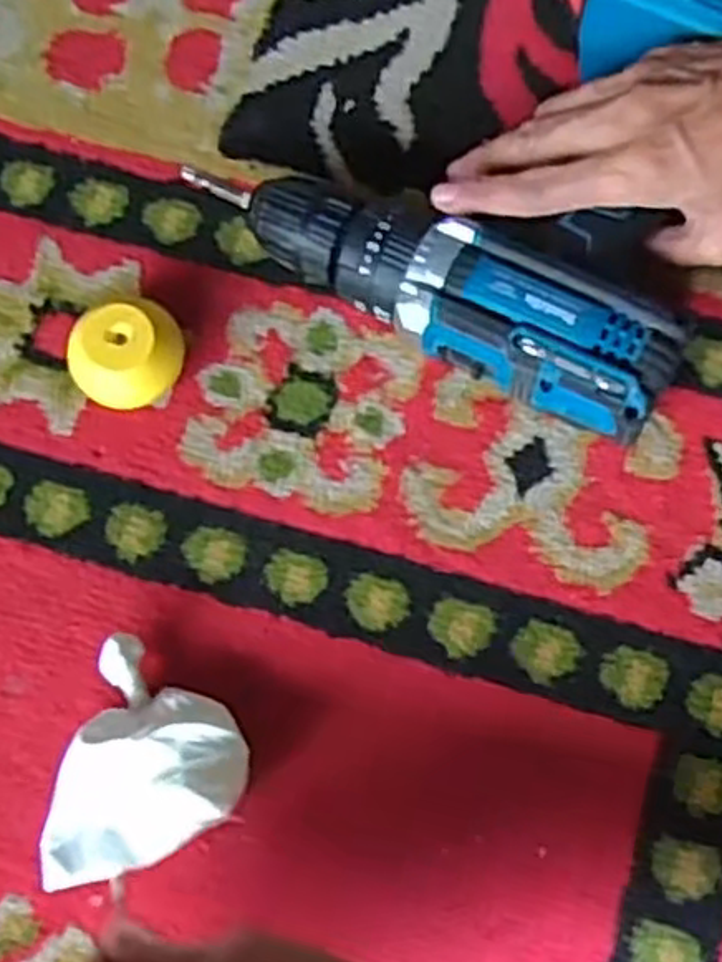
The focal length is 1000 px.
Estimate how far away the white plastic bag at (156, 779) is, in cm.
39.7
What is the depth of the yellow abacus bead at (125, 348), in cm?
44.0
